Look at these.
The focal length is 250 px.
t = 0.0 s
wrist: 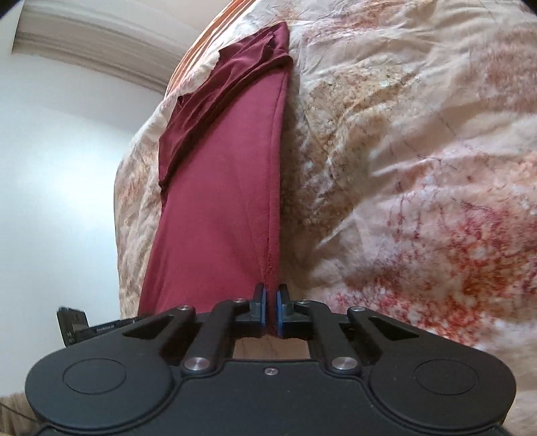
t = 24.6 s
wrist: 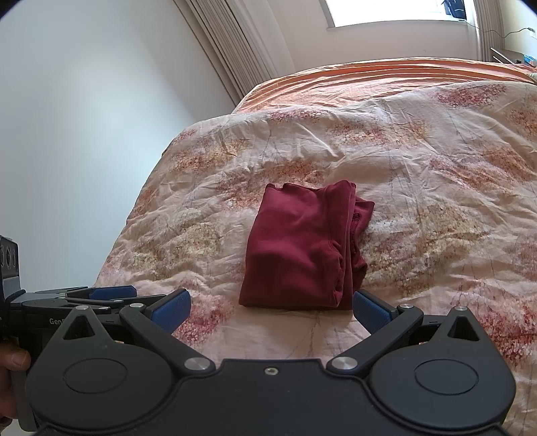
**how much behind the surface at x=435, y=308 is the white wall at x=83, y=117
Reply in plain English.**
Something like 79 cm.

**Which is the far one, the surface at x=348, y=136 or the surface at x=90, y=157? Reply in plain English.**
The surface at x=90, y=157 is more distant.

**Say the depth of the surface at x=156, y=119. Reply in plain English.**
Around 169 cm.

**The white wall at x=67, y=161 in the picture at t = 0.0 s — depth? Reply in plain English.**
Looks like 136 cm.

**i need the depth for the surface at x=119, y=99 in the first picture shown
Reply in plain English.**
189 cm from the camera.

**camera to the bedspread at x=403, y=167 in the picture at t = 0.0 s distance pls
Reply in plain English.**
19 cm from the camera.

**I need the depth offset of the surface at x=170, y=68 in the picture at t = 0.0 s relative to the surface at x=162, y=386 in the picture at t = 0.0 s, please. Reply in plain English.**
203 cm more distance.

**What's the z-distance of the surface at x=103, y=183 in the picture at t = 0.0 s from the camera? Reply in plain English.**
I'd say 155 cm.

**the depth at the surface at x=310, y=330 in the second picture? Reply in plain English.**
Estimated at 40 cm.

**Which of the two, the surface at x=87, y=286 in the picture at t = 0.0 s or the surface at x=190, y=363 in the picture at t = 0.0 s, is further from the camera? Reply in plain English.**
The surface at x=87, y=286 in the picture at t = 0.0 s.

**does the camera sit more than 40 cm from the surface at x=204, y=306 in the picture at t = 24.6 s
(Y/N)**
Y

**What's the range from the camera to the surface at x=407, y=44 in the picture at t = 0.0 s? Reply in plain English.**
Maybe 19 cm.

